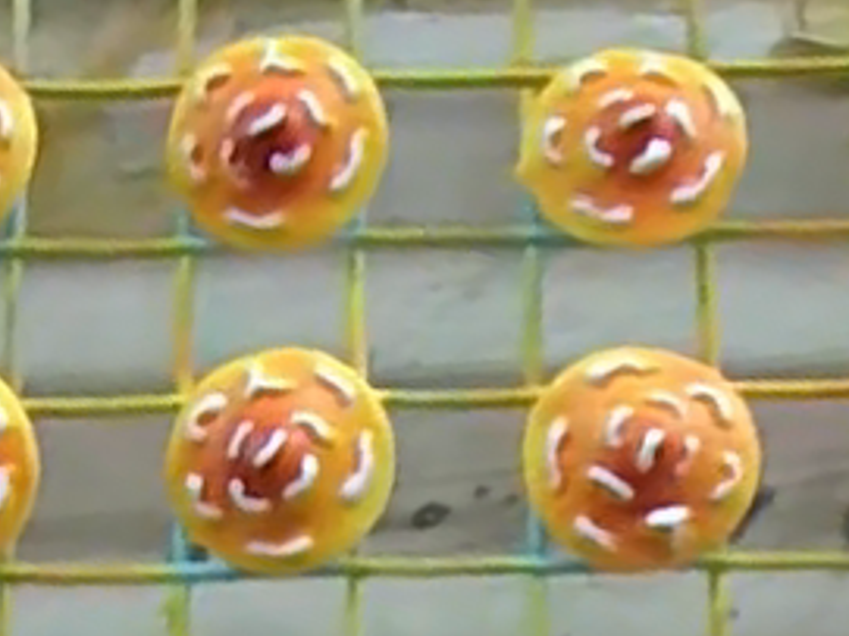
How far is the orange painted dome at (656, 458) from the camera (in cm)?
17.3
